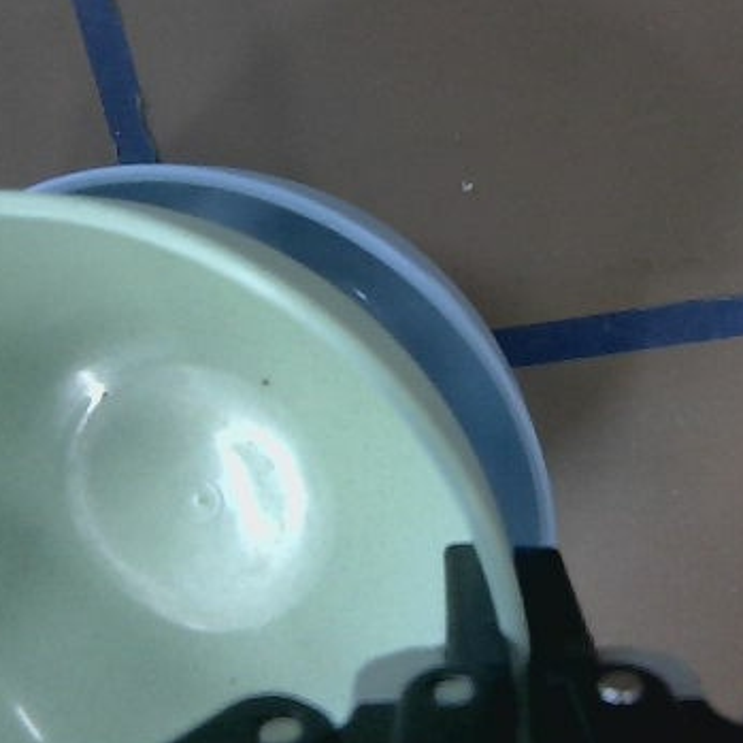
The left/right displacement of the green bowl at pixel x=98, y=480 relative to the tool tip is 8.0 centimetres left.
Reaching the blue bowl at pixel x=296, y=220 means the fingers travel 4.1 centimetres left, 6.0 centimetres up and 5.7 centimetres forward.
